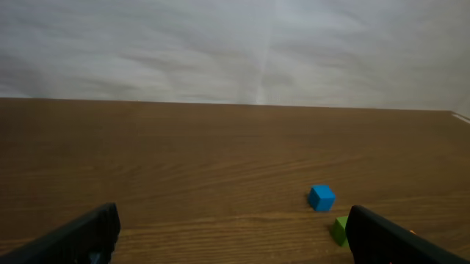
Before approaching the green cube located at <338, 230>, the arm must first move 13.1 centimeters to the right and 17.6 centimeters down.
Measured along the approach axis, the fingertips are short of the blue cube located at <322, 197> by 20.2 centimeters.
The lateral move that lines the hand up with the blue cube located at <322, 197> is 12.0 centimeters to the right.
